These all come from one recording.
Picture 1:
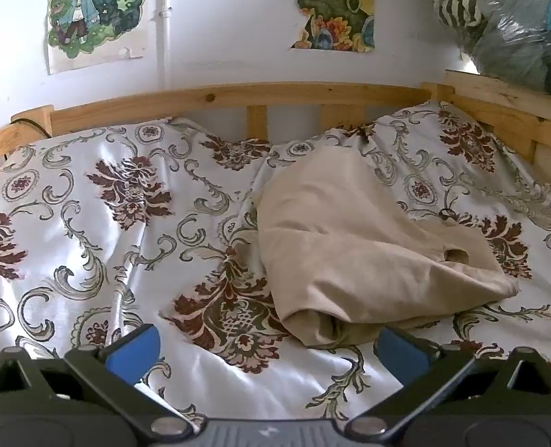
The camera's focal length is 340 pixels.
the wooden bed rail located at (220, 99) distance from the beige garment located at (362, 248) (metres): 0.570
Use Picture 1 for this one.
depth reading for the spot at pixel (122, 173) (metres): 0.554
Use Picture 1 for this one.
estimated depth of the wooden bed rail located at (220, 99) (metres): 0.747
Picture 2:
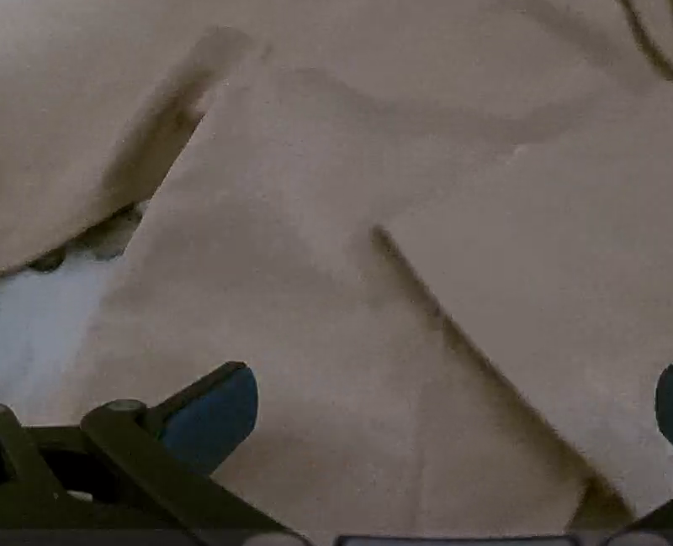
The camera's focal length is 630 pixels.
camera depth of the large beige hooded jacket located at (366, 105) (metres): 0.277
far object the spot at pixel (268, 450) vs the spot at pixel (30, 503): spot at pixel (268, 450)
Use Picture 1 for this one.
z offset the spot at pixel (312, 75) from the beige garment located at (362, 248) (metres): 0.514
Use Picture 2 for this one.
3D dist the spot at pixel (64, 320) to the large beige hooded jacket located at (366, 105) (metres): 0.160
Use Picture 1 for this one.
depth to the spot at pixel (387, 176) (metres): 0.643
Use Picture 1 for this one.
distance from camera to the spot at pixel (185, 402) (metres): 0.254
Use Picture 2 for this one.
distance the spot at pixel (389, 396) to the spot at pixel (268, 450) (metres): 0.041
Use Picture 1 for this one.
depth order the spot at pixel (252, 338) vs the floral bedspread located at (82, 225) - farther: floral bedspread located at (82, 225)
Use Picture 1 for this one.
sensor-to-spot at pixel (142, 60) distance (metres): 0.716
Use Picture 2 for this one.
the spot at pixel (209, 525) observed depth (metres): 0.070
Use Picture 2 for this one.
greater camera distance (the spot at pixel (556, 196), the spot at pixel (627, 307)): spot at pixel (556, 196)
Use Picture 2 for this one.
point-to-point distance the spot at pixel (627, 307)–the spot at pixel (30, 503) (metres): 0.204
